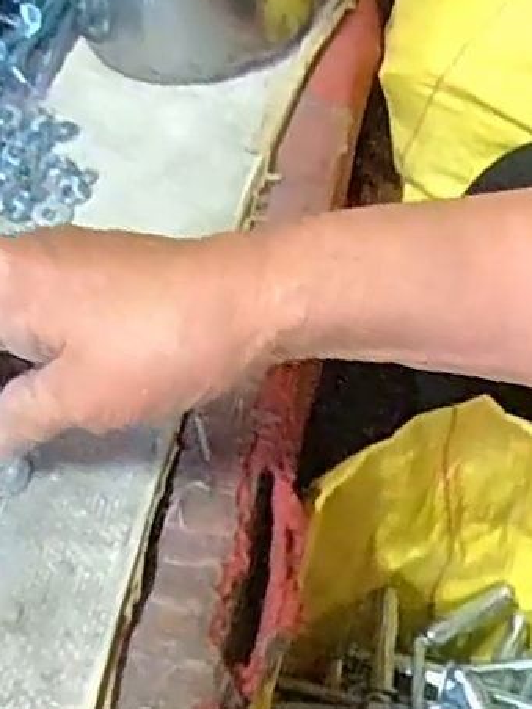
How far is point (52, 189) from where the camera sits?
0.471 metres

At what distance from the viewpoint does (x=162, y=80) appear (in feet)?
1.714

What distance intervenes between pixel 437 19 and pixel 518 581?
0.300 meters

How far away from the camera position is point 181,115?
50.3 cm

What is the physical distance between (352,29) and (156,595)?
1.164 ft

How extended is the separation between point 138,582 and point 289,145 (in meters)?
0.231

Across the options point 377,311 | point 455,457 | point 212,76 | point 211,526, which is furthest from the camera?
point 212,76

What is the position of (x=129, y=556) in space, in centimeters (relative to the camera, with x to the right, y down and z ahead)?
(-4.5, 6.8, 33.5)

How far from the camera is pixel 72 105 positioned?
511 mm

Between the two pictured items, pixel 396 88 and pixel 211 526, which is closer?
pixel 211 526

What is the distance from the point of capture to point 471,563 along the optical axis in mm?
464

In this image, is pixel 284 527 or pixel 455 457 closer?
pixel 284 527

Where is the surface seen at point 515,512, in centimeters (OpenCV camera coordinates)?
(11.5, 7.3, 44.5)

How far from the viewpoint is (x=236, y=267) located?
0.997 feet

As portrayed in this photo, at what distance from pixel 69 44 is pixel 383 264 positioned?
309 millimetres

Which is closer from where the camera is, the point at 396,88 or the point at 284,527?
the point at 284,527

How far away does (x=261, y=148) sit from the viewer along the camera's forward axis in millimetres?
472

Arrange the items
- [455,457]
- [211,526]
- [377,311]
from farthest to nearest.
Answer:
[455,457], [211,526], [377,311]

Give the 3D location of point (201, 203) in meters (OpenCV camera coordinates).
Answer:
(-0.028, -0.067, 0.446)

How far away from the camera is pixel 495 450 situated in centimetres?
41.8

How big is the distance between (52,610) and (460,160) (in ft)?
1.107

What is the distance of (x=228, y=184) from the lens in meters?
0.454

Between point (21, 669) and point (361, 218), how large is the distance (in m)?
0.178
